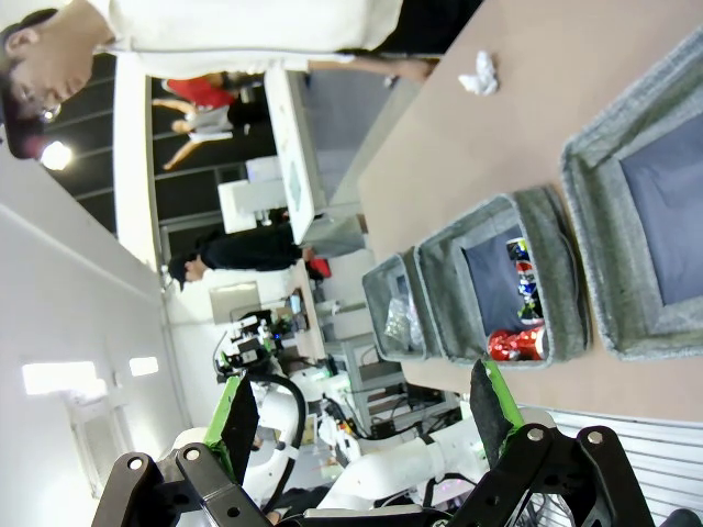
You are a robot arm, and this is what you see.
the spot at (25, 288) distance from viewpoint: 2.11 m.
the spot at (9, 357) camera distance: 1.73 m.
depth difference (the spot at (224, 129) farther than the spot at (371, 401)): 2.13 m.
camera-to-spot at (93, 135) distance: 4.63 m.
viewer distance to the spot at (146, 311): 4.81 m.
depth at the spot at (69, 448): 2.05 m.
point-to-point distance the spot at (93, 135)–the spot at (69, 448): 4.39 m.
estimated 3D distance, the spot at (25, 288) to the spot at (371, 401): 2.56 m.
